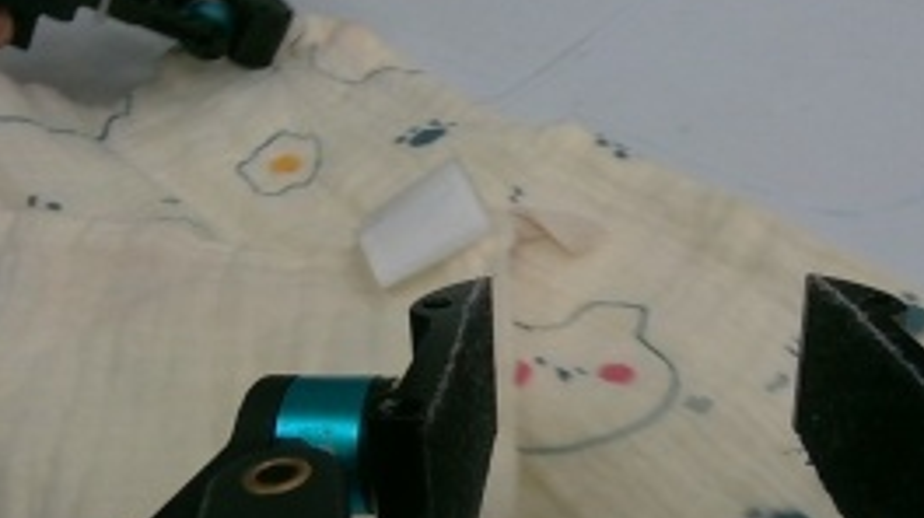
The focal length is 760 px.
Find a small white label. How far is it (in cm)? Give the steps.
Location: (425, 236)
Edge pixels: (365, 256), (475, 194)
Apparent size = √((475 - 365)² + (256 - 194)²) = 126 px
Actual size ≈ 3.3 cm
Depth = focal length × actual size / apparent size = 760 × 3.3 / 126 = 19.9 cm
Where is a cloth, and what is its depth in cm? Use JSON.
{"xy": [92, 379], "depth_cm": 17.6}
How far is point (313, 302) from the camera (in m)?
0.190
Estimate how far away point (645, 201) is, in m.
0.222
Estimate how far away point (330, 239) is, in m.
0.219
